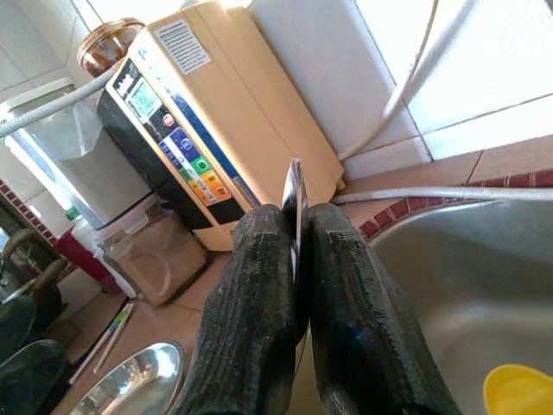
Prompt: If I'm looking through this camera, how far away is point (x=530, y=316), in cm? Return JSON.
Response: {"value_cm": 32}

Prompt: Would you say point (x=483, y=157) lies more than 70 centimeters from where the camera is? Return JSON.
Response: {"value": false}

Prompt: Work out whether point (x=77, y=291) or point (x=508, y=118) is the more distant one. Return JSON.
Response: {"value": "point (x=77, y=291)"}

Prompt: What is the true 3D distance from point (x=77, y=291) to point (x=483, y=157), in cm? Return JSON.
Response: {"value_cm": 84}

Prompt: Of point (x=377, y=131) and point (x=491, y=133), which one is farther from the camera? Return JSON.
Response: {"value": "point (x=377, y=131)"}

Prompt: Camera distance of point (x=522, y=318), in cm? Return JSON.
Response: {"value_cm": 33}

Prompt: Length of the straight line joining point (x=491, y=133) and point (x=522, y=318), in cm? Return JSON.
Response: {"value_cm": 18}

Prompt: What's the spatial distance between point (x=377, y=131) and point (x=508, y=118), in cm? Return JSON.
Response: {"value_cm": 14}

